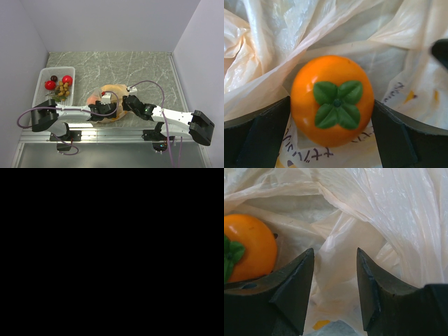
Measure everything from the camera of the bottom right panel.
Gripper needs to go left or right to reach the orange fruit @ <237, 246>? left
Need depth of the orange fruit @ <237, 246> from the camera. about 17.0cm
